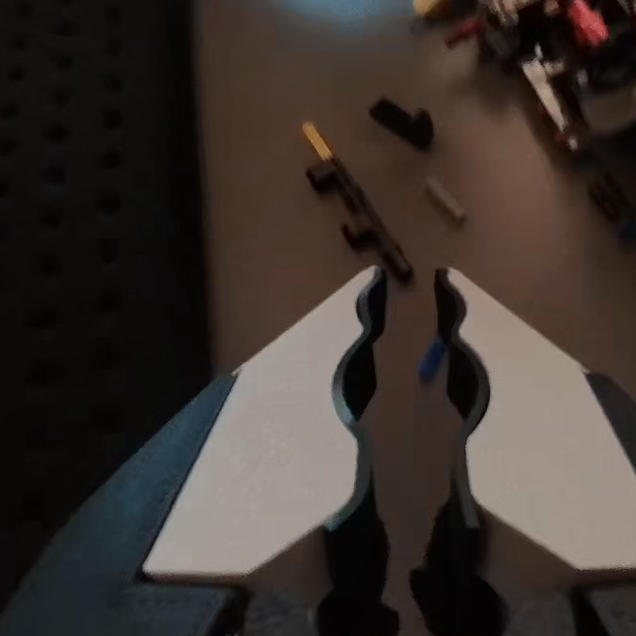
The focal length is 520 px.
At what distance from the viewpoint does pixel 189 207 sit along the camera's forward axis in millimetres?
225

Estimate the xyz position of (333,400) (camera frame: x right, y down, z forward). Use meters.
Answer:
(0.003, 0.014, 0.090)

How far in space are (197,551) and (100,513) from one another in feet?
0.053

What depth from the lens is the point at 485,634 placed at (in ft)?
0.467

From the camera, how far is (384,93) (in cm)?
23.1

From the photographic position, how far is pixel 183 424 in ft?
0.296

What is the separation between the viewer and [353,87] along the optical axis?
0.237 metres

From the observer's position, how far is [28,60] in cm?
26.7

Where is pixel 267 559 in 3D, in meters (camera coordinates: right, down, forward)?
(-0.006, 0.030, 0.067)

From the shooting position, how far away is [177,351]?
0.195m

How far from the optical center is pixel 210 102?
0.257m

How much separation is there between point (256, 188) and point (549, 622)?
20.4 centimetres

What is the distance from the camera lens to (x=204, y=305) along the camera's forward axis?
214mm

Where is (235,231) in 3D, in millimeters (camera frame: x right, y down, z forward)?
(-31, -35, 224)

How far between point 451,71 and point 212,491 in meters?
0.213
